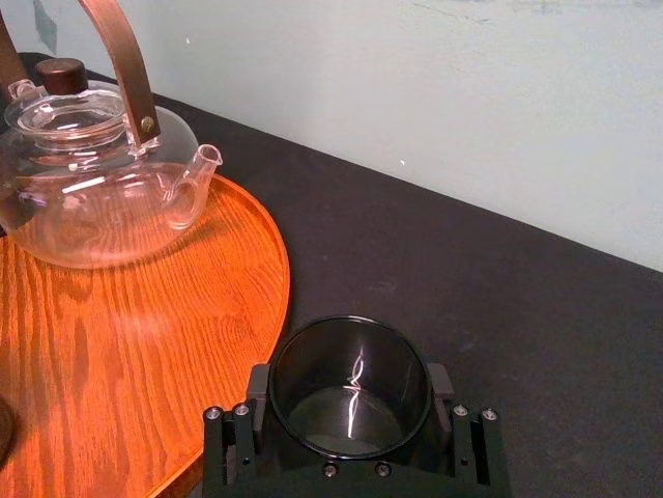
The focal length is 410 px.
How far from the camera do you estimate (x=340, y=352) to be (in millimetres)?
195

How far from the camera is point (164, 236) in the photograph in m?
0.281

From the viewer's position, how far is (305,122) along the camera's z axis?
440mm

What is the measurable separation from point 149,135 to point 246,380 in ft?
0.528

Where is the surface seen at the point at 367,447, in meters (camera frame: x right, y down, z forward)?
(0.015, 0.087, 0.184)

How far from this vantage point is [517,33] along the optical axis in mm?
283

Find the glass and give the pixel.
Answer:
[349,415]

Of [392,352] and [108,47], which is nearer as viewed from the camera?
[392,352]

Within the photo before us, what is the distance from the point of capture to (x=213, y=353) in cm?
23.6

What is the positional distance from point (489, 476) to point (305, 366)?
89 millimetres

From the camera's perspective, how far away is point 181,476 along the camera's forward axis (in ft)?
0.566

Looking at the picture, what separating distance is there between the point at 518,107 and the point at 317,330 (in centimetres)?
24.2

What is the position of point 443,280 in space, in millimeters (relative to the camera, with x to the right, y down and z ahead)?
(79, 18, 291)

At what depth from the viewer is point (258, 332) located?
24.9 cm

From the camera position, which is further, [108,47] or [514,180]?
[514,180]

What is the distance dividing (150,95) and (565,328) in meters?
0.297

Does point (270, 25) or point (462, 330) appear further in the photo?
point (270, 25)

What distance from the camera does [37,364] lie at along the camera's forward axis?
0.748 feet
